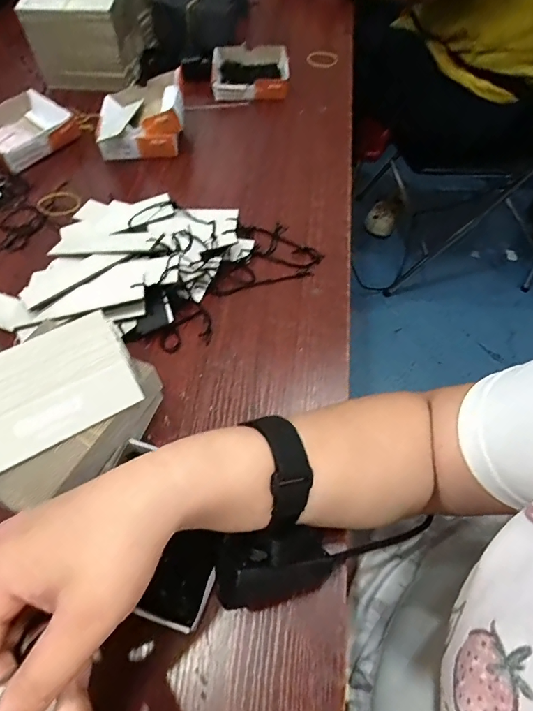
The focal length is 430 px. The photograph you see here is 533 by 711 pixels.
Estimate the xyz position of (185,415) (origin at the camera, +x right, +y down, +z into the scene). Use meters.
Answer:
(-0.072, 0.053, 0.378)

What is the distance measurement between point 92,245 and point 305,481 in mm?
337

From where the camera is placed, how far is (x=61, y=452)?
0.291 metres

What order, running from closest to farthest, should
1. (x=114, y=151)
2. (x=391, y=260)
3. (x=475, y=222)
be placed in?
(x=114, y=151) → (x=475, y=222) → (x=391, y=260)

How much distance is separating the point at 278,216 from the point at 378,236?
3.614 feet

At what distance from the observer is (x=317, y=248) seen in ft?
1.587

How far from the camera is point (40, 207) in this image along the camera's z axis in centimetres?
52.3

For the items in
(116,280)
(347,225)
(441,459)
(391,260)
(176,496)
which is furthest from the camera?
(391,260)

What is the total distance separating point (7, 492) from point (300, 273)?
0.330 metres

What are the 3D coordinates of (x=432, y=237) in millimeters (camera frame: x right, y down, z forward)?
(532, -376, 1368)

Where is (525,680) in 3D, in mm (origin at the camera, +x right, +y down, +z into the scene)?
(107, 134, 177)

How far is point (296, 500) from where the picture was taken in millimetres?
253

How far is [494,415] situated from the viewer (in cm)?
26.9

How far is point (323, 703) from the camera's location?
0.271 m

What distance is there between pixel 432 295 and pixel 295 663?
4.129ft

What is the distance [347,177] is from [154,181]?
253 mm

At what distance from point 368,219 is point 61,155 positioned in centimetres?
112.3

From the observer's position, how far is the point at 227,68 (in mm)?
713

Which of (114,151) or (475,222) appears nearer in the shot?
(114,151)

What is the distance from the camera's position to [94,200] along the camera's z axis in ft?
1.692

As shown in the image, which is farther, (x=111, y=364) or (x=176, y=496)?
(x=111, y=364)

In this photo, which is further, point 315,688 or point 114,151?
point 114,151

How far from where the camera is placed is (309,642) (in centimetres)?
28.9
